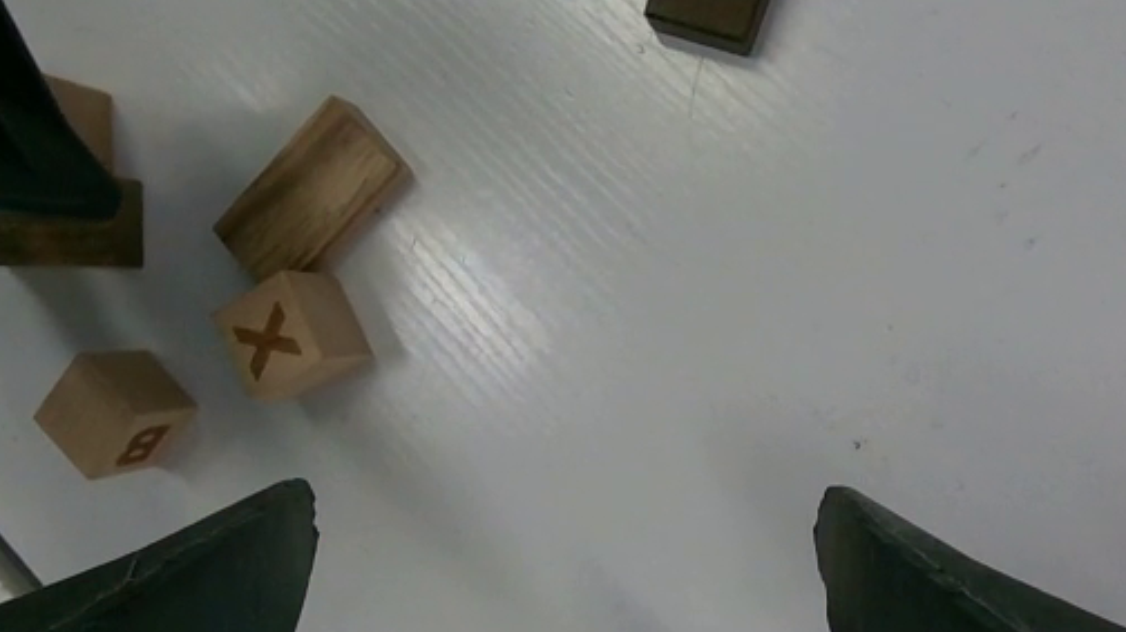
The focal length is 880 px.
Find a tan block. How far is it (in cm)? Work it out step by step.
Pixel: (117, 409)
Edges: (71, 364), (159, 459)
Apparent size = sqrt((159 - 71)**2 + (459 - 364)**2) = 129 px
Physical size ~ 4.2 cm
Distance from the camera = focal length * physical size / apparent size = 880 * 4.2 / 129 = 28.7 cm
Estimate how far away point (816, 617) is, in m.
0.255
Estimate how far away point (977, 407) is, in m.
0.239
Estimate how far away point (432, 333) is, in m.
0.278
